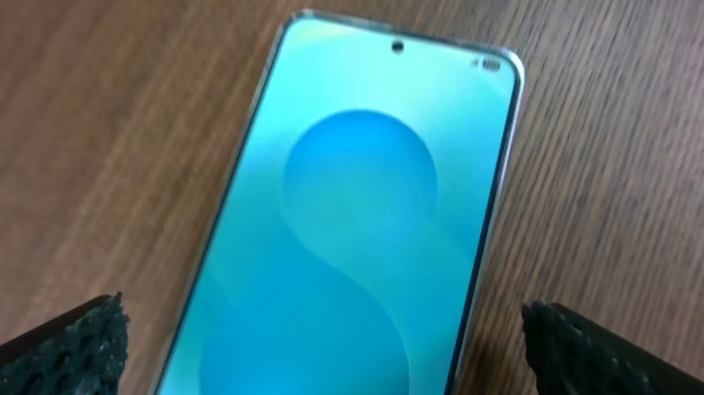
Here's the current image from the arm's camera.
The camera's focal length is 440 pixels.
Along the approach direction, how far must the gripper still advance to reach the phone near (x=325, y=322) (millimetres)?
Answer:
8 mm
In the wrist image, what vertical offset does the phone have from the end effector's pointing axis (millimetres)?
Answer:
Down: 8 mm
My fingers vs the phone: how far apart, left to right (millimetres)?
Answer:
Left: 2 mm
